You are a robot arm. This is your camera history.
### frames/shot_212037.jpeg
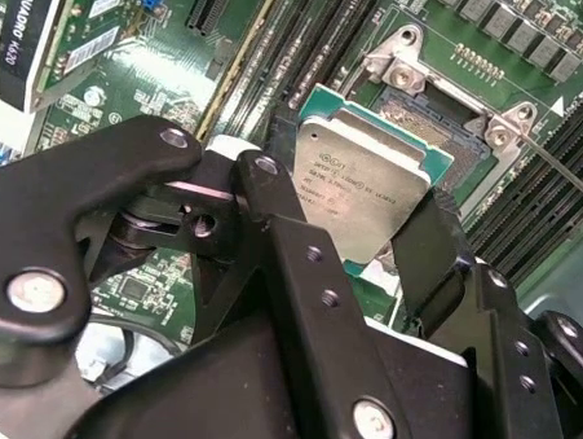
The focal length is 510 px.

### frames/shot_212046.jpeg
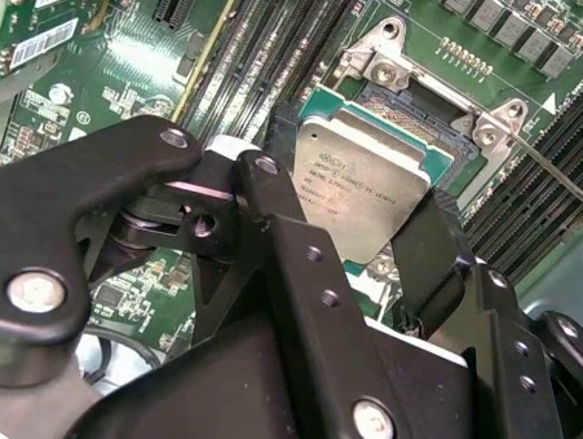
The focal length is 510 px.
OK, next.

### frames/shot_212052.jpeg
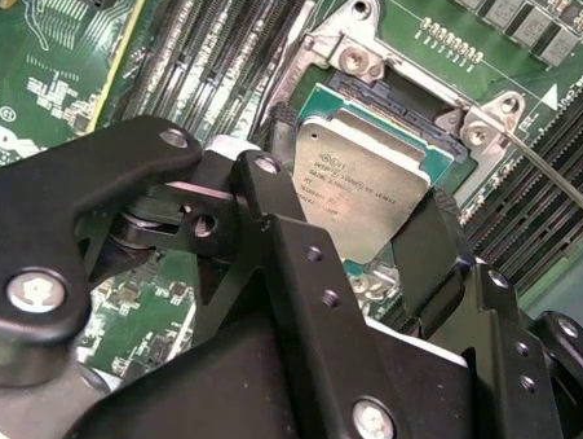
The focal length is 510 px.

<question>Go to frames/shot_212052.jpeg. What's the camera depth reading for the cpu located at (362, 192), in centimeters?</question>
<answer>approximately 15 centimetres</answer>
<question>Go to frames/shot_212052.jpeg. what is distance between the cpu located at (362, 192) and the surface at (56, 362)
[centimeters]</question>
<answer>approximately 10 centimetres</answer>
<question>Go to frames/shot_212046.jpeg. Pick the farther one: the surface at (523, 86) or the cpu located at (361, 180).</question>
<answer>the surface at (523, 86)</answer>
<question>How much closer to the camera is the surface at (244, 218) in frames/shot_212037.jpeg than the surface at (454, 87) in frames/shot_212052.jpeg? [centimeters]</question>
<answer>5 centimetres</answer>
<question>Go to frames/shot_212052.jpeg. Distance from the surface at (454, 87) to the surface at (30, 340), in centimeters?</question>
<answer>approximately 14 centimetres</answer>
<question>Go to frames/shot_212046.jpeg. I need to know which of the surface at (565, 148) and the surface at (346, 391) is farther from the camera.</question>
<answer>the surface at (565, 148)</answer>
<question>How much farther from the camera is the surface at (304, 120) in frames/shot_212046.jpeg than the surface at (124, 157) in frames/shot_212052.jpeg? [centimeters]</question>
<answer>4 centimetres</answer>
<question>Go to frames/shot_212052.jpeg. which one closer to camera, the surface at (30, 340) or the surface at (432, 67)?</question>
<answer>the surface at (30, 340)</answer>
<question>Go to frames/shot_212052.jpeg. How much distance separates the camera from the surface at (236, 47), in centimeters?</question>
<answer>approximately 15 centimetres</answer>
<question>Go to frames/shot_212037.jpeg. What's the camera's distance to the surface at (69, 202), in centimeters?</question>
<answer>approximately 8 centimetres</answer>
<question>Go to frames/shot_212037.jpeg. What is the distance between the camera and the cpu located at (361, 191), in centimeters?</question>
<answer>approximately 16 centimetres</answer>
